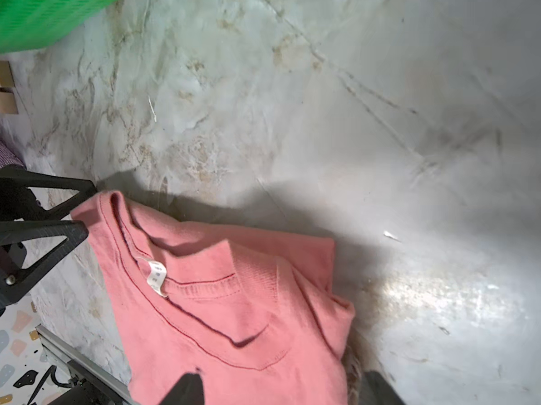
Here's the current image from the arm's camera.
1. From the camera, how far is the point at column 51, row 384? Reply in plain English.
22 inches, roughly.
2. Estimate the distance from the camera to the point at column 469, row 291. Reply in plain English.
Approximately 5 inches.
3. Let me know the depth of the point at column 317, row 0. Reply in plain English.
Roughly 5 inches from the viewpoint.
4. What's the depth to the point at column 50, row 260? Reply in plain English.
Its depth is about 10 inches.
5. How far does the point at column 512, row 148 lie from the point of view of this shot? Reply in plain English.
Approximately 4 inches.
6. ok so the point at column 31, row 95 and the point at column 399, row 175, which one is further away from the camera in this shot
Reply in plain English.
It's the point at column 31, row 95.
